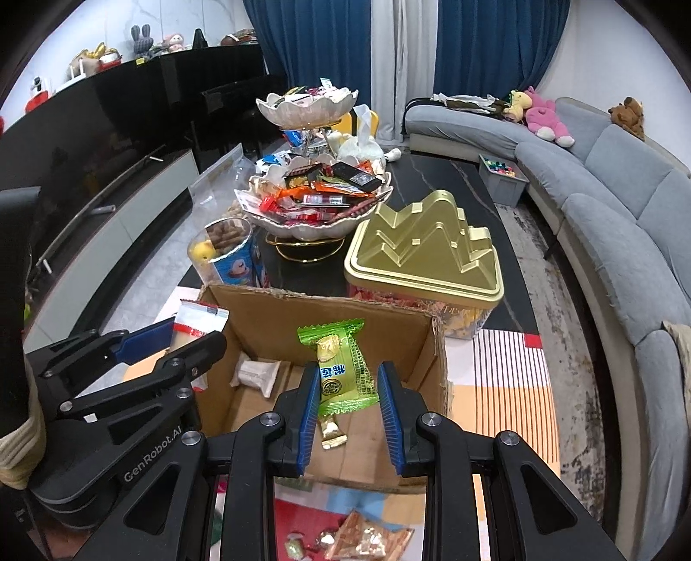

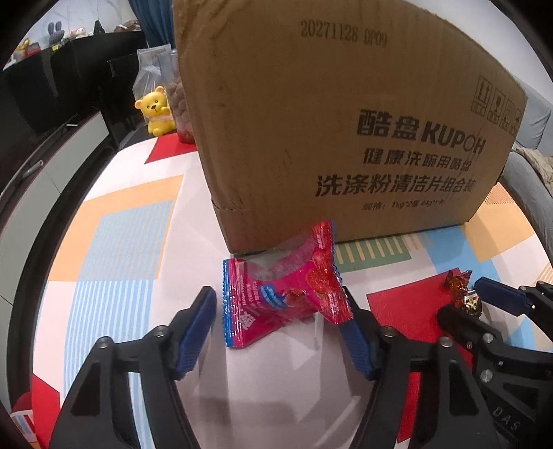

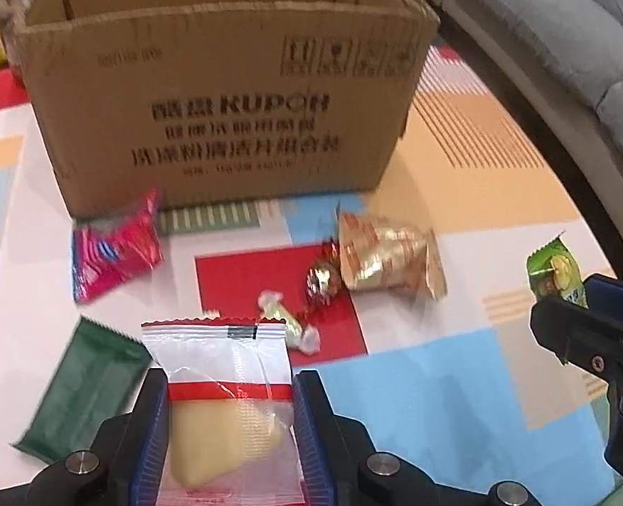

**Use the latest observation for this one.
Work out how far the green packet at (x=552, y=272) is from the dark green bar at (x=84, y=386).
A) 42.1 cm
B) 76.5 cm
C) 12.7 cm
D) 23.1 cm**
D

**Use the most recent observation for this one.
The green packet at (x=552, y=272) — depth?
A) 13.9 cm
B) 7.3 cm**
A

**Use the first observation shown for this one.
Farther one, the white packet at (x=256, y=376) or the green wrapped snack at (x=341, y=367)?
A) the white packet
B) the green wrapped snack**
A

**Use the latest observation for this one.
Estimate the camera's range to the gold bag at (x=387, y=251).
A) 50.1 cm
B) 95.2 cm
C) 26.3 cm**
C

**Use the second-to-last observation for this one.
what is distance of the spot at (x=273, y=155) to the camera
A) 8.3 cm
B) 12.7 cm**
A

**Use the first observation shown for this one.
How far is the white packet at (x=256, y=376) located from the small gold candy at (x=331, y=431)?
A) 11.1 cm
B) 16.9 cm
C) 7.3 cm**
A

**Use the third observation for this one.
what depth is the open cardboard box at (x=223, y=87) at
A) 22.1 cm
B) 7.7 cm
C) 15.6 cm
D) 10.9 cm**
A

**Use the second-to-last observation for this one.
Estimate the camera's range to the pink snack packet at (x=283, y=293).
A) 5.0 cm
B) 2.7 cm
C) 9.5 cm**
C

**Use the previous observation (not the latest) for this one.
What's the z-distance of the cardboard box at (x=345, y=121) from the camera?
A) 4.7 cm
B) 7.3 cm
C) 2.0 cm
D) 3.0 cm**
B

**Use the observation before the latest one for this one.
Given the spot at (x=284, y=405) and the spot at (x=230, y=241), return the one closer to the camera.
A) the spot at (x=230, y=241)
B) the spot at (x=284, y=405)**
B

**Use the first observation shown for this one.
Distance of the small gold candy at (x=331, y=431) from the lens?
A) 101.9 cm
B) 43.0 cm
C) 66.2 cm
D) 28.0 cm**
D

